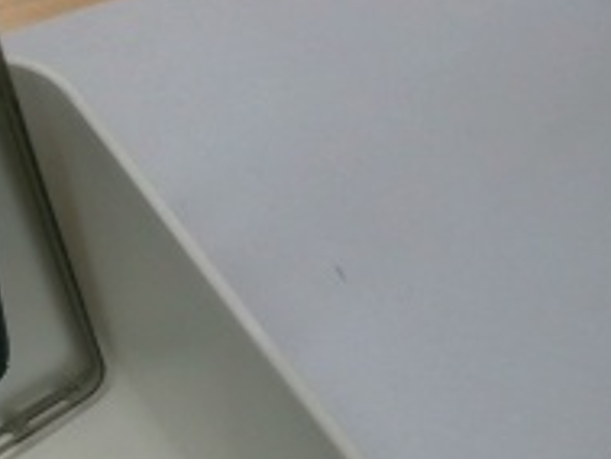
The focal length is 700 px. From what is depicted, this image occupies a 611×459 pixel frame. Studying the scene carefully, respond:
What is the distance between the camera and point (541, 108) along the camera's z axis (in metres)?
0.372

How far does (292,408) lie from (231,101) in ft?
0.674

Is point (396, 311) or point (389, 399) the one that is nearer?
point (389, 399)

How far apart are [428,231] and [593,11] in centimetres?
23.3

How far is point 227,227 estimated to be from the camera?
10.97 inches

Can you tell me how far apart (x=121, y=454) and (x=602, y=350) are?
0.634 ft

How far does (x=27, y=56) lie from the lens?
31.1 cm

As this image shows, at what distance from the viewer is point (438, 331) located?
0.887ft

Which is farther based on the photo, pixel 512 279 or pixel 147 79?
pixel 147 79

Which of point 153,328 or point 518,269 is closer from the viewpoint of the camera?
point 153,328

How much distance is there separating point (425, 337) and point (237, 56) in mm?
165

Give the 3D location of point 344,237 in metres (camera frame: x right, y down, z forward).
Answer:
(0.016, 0.004, 0.288)

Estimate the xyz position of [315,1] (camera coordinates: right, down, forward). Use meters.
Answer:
(0.005, -0.120, 0.384)

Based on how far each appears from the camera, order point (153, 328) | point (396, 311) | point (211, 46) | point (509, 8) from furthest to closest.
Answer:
point (509, 8) → point (211, 46) → point (396, 311) → point (153, 328)

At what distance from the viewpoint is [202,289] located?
15.3 cm

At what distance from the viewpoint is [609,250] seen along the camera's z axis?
319mm

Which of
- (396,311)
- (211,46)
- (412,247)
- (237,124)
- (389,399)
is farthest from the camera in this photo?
(211,46)

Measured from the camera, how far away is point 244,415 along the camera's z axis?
0.162 meters

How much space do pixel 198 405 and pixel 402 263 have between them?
12.8 centimetres

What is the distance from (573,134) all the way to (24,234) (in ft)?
0.918

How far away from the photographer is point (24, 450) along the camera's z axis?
0.207 metres

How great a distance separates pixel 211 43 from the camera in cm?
34.4

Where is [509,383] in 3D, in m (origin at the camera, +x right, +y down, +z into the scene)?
(0.078, 0.059, 0.263)
